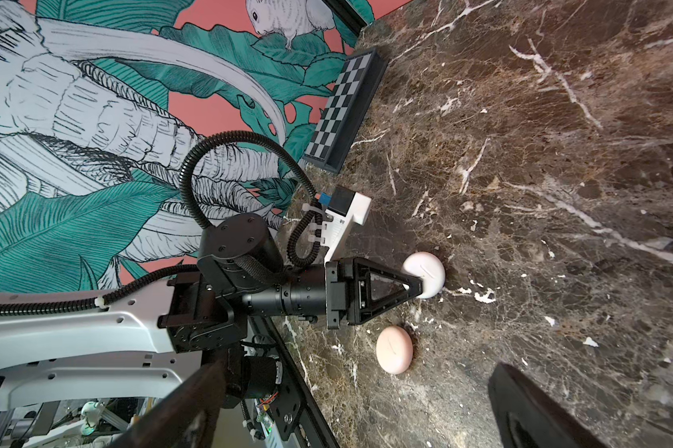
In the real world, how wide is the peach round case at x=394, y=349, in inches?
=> About 1.8 inches.
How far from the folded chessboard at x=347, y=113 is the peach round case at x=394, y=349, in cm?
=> The distance is about 42.4 centimetres.
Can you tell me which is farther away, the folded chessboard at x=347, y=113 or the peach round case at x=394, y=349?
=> The farther one is the folded chessboard.
